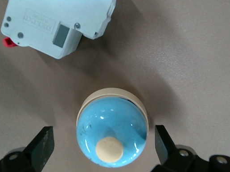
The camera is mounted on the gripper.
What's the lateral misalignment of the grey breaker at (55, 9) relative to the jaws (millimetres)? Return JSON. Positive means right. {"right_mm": -27}
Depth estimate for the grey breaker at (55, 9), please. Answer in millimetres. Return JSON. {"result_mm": 107}
